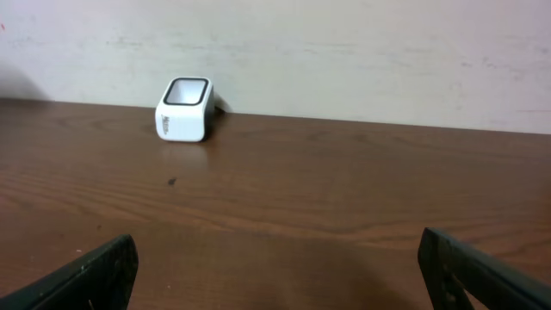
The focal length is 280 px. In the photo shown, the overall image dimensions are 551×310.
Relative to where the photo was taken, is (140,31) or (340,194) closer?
(340,194)

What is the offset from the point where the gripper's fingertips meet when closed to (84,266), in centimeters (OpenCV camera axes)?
(-4.9, -0.6, -2.3)

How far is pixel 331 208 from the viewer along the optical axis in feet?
1.183

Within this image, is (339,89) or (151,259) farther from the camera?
(339,89)

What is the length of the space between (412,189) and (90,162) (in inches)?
19.50

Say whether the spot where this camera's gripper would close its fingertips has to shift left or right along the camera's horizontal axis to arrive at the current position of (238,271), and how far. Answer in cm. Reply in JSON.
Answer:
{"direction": "left", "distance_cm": 3.4}

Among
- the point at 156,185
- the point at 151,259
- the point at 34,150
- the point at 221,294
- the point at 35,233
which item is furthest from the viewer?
the point at 34,150

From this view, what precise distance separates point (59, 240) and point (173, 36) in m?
0.417

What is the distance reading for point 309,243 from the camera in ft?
1.022

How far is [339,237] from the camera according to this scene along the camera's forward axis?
0.319 metres

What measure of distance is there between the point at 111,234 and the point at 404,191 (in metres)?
0.379

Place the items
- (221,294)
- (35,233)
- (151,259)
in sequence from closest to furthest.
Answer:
1. (221,294)
2. (151,259)
3. (35,233)

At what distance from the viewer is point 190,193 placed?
38.3 centimetres

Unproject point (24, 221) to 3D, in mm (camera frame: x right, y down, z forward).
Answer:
(-299, 82, 333)

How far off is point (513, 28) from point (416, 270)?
45.2 centimetres

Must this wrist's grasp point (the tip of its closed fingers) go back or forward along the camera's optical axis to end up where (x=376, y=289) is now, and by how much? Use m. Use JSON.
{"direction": "forward", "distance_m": 0.169}

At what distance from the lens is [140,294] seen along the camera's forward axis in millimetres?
257

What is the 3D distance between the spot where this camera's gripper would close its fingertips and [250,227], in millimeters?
243

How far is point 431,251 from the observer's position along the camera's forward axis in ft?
0.286

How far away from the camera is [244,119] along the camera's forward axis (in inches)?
23.27

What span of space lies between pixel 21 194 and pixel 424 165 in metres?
0.590

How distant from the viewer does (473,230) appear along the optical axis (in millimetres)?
329

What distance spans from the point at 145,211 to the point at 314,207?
8.48 inches

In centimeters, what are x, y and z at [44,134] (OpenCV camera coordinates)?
(-43.4, -3.6, 52.5)

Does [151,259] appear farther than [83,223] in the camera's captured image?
No

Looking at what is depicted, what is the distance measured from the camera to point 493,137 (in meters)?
0.531

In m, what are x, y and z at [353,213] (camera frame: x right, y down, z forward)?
(0.101, 0.076, 0.352)
